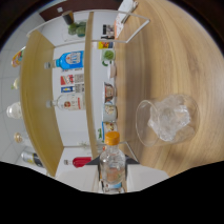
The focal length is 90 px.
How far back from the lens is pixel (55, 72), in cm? 164.7 cm.
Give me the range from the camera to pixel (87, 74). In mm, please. 148 mm.
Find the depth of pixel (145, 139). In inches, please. 5.0 in.
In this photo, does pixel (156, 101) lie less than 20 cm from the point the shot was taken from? Yes.
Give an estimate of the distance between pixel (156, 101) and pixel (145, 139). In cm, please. 5.9 cm.
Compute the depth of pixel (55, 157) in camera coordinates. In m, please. 0.270 m.
